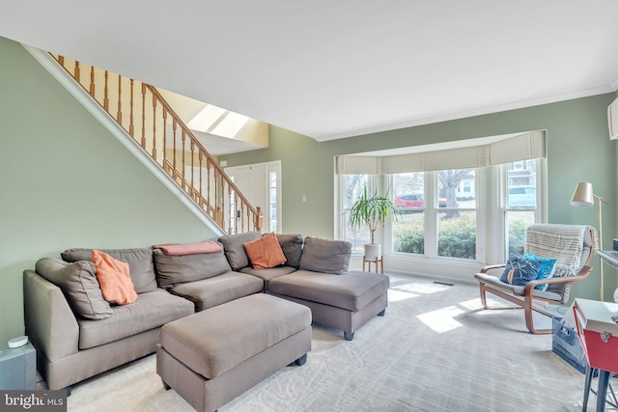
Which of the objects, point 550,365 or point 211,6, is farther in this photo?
point 550,365

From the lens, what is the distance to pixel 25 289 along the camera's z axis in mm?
2277

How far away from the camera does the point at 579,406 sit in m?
1.71

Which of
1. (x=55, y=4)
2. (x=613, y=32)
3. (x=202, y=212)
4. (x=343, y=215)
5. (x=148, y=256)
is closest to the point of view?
(x=55, y=4)

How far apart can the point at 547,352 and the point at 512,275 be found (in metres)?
0.83

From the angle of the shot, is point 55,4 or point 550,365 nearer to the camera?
point 55,4

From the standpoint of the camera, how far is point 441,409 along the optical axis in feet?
5.60

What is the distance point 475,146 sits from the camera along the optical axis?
4.30m

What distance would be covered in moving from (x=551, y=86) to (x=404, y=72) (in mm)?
1725

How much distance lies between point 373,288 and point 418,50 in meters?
2.16

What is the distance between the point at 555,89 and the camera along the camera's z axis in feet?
10.2

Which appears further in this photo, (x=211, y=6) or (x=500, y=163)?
(x=500, y=163)

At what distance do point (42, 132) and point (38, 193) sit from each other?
53 centimetres

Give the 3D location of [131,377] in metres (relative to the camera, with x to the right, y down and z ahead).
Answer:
(-1.27, 1.23, 2.03)

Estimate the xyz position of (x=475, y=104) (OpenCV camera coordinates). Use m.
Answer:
(2.09, -1.27, 3.56)

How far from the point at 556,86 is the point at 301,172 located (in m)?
3.84

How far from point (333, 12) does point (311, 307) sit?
247 centimetres

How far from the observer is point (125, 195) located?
297cm

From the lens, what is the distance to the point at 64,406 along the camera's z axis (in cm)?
164

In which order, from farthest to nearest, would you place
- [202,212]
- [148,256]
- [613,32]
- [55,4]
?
1. [202,212]
2. [148,256]
3. [613,32]
4. [55,4]

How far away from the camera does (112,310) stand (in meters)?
2.11

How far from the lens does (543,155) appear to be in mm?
3469

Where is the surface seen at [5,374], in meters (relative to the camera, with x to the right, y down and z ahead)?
(-1.75, 0.97, 1.63)
